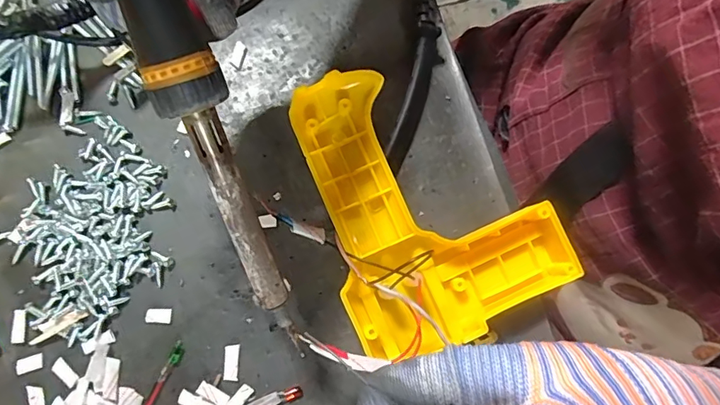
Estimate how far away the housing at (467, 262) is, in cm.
25.5
